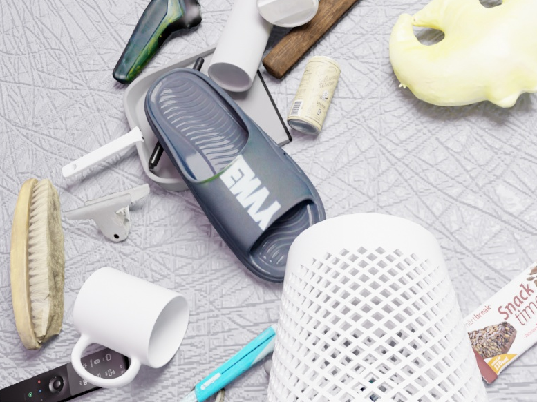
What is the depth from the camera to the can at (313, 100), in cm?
68.9
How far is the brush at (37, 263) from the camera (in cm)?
70.8
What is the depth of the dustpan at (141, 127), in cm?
73.9
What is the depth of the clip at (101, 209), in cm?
71.2
